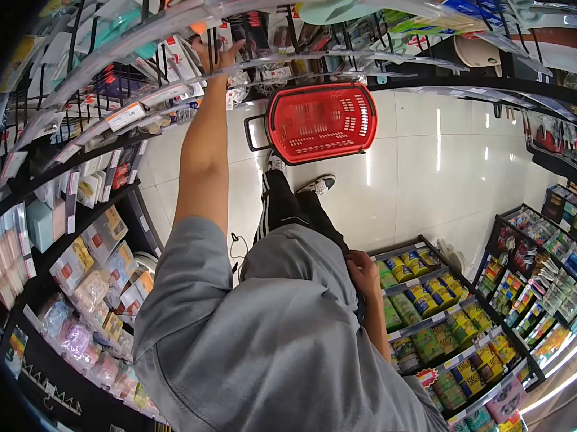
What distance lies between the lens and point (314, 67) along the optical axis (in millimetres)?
873

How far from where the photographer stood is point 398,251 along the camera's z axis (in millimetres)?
1500

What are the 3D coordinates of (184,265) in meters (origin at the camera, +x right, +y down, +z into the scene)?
(-0.093, 0.043, 0.178)

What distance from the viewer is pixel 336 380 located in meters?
0.152

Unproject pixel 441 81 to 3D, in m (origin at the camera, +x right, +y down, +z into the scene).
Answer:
(0.476, -0.438, 0.484)

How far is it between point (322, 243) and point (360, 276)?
124 millimetres

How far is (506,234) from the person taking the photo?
1.385 metres

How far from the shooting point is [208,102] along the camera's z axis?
32.9 centimetres

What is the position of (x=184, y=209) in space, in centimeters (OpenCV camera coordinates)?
(-12.3, -0.8, 24.2)

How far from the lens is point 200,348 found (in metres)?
0.126

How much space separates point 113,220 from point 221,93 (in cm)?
103.1

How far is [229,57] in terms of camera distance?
36.7cm

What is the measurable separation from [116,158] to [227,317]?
0.952 meters

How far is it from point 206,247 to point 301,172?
1.173 m

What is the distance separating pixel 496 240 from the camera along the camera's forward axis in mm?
1602

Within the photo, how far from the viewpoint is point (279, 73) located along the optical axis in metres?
0.826
